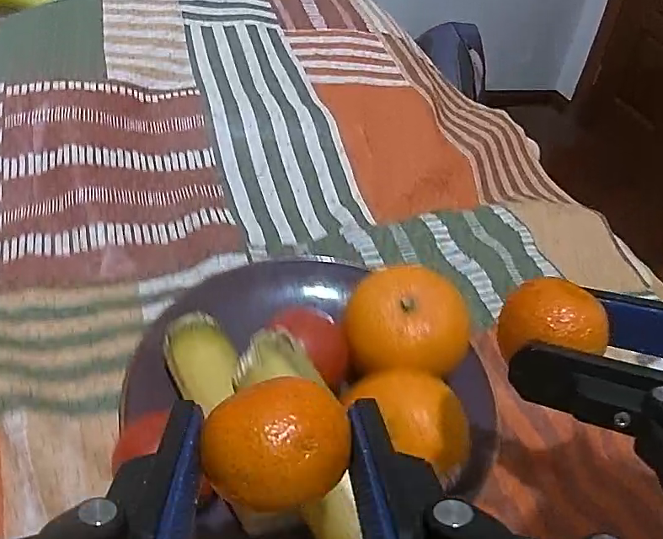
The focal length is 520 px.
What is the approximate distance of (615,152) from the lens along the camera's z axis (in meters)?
1.922

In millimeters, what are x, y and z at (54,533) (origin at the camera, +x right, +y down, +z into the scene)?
(-42, 41, 65)

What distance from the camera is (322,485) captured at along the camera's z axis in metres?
0.101

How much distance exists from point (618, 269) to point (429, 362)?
0.266m

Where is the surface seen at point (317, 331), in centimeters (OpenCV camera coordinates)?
(-0.7, 3.0, 25.1)

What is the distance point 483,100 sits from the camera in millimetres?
1469

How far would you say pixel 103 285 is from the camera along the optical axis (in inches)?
12.30

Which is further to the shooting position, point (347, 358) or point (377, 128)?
point (377, 128)

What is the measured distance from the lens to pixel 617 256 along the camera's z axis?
42.9cm

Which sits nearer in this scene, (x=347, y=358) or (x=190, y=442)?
(x=190, y=442)

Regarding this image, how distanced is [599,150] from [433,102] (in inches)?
72.17

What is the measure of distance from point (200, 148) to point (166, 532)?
37.1cm

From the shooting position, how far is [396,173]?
0.426 m

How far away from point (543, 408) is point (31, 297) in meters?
0.318

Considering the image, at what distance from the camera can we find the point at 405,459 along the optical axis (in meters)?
0.095

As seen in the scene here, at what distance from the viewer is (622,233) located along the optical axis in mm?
1580

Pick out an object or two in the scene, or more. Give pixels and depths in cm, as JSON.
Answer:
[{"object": "mandarin", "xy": [275, 443], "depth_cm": 9.8}, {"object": "dark plate", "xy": [479, 404], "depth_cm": 26.4}, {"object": "striped patchwork cloth", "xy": [108, 178], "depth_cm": 35.0}]

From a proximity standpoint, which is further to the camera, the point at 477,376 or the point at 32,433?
the point at 477,376
